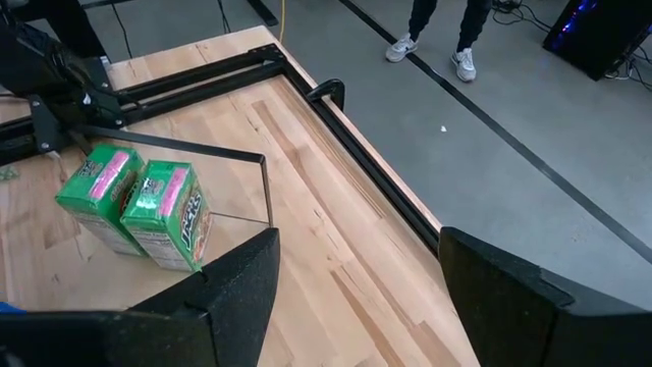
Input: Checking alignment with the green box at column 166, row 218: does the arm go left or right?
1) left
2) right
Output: 1
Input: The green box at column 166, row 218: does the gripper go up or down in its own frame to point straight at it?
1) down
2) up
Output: 1
